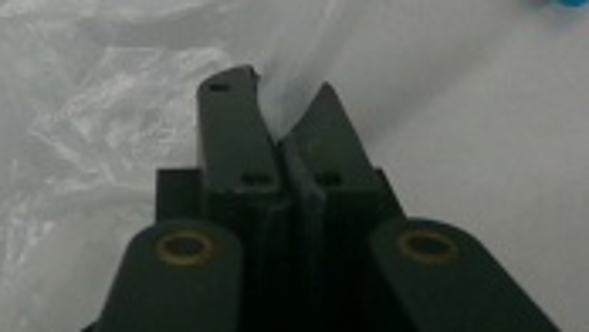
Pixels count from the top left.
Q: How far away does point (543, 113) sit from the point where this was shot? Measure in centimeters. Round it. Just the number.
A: 13
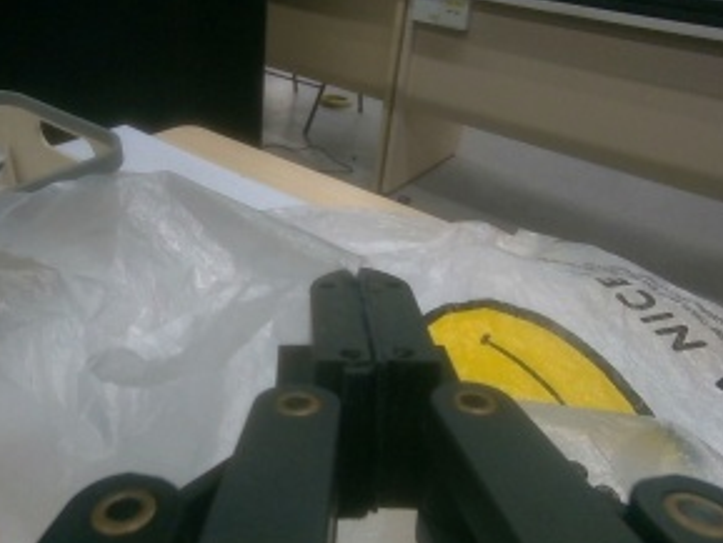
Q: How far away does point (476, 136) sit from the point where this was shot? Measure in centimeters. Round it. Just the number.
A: 262
